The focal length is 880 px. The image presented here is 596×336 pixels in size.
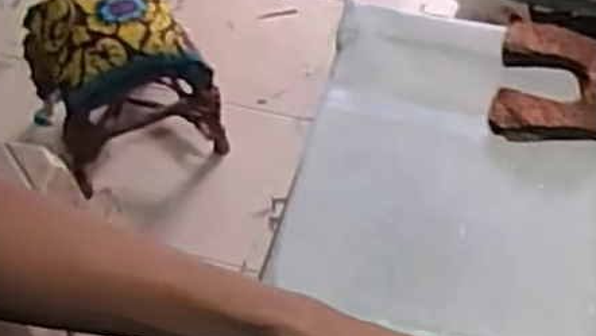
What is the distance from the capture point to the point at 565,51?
1.042m

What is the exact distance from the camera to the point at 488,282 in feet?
2.928

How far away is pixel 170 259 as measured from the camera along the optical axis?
47.3 centimetres

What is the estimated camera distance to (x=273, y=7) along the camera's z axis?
93.49 inches

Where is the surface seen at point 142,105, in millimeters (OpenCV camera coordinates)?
(-327, -130, 1829)

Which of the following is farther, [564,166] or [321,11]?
[321,11]

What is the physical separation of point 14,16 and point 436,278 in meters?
1.527

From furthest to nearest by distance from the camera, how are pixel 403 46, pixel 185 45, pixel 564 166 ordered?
pixel 185 45 > pixel 403 46 > pixel 564 166

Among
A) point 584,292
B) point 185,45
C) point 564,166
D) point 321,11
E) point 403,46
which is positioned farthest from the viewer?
point 321,11

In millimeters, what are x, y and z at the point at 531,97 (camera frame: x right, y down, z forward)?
(269, -81, 1013)

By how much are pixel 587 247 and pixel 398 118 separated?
0.253 metres

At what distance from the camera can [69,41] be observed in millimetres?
1599

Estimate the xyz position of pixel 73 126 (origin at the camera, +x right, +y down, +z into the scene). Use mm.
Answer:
(-434, -81, 1681)

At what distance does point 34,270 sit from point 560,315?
1.888 feet

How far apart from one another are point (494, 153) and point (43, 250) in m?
0.637

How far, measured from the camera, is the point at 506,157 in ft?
3.252

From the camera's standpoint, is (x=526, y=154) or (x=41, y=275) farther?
(x=526, y=154)

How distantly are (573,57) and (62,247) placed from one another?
0.744 m

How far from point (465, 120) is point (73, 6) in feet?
2.924

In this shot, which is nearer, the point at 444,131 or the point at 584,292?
the point at 584,292

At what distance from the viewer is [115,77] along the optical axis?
1.539 metres

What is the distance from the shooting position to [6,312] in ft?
1.604

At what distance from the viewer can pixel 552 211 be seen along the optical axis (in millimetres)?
951
